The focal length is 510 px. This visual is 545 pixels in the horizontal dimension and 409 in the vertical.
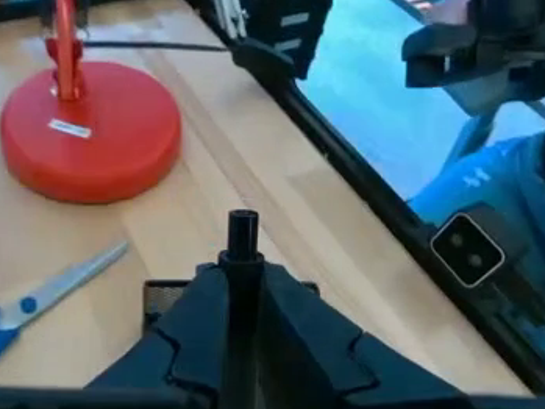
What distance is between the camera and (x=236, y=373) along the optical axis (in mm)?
103

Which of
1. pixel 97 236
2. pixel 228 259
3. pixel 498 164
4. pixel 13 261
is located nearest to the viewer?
pixel 228 259

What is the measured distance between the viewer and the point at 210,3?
0.576 meters

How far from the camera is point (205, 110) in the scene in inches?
18.50

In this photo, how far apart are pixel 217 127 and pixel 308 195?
0.343 ft

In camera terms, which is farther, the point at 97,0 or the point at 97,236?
the point at 97,0

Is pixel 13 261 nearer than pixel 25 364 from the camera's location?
No

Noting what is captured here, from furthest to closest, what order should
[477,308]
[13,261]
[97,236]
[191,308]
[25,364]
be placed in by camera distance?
[477,308], [97,236], [13,261], [25,364], [191,308]

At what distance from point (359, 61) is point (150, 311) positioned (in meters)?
1.867

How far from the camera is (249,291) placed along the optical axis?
0.099 m

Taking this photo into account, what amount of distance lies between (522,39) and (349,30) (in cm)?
180.0

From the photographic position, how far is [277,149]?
45.7 cm

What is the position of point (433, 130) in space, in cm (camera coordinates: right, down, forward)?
(53.2, -25.1, 181.7)

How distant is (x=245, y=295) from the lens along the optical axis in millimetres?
100

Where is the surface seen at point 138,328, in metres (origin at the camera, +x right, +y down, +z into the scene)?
(-0.087, 0.081, 0.319)

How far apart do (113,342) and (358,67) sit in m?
1.823

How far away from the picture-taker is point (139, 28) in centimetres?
52.9

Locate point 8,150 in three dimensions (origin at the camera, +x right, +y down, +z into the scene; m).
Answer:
(-0.202, -0.042, 0.361)

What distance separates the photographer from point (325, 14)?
0.740 metres

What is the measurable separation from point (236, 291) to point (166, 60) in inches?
17.65

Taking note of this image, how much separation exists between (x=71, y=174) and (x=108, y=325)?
116 millimetres

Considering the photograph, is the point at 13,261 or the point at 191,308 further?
the point at 13,261

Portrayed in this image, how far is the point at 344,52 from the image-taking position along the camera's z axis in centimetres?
204.1
